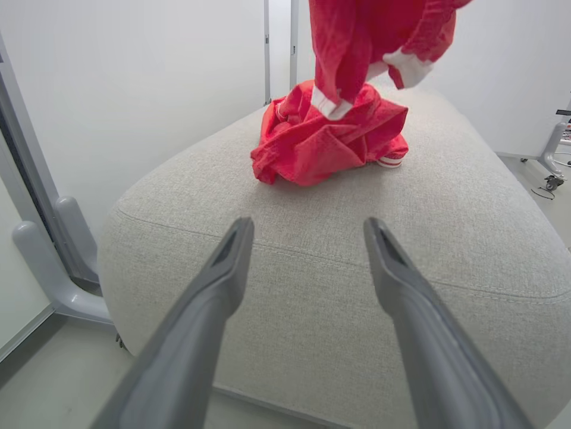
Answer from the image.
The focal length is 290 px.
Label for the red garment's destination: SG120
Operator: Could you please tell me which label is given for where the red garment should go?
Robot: SG120
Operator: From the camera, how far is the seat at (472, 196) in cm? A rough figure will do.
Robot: 30 centimeters.
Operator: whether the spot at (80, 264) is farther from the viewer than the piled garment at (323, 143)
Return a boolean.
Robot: True
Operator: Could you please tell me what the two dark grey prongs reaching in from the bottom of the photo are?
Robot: Gripper fingers
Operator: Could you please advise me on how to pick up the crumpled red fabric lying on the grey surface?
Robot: Pinch a raised fold gently and lift it slowly so that the fabric doesn't snag or slip.
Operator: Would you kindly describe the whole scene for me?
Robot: A crumpled red piece of fabric with some white trim lies on a wide, light grey upholstered surface, and more red and white fabric hangs into view above it. Two dark grey gripper fingers reach in from the bottom of the photo. White panels with grey metal supports stand around the surface, and the floor is pale grey.
